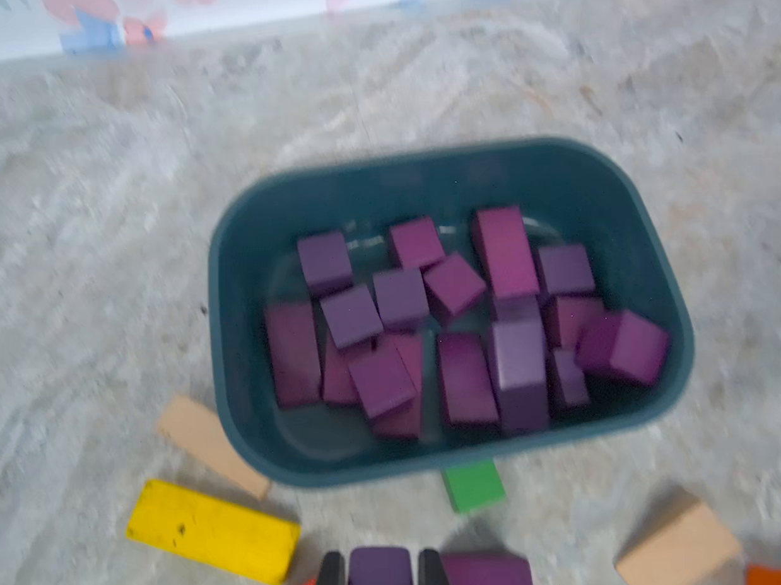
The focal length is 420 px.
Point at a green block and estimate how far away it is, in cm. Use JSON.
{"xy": [475, 486], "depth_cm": 23.9}
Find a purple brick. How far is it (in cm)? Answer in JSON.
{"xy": [622, 347], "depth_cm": 21.8}
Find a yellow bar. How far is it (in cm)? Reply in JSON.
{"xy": [219, 533], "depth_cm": 22.8}
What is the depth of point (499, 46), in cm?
36.1
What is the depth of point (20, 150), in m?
0.32
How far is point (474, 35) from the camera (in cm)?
36.3
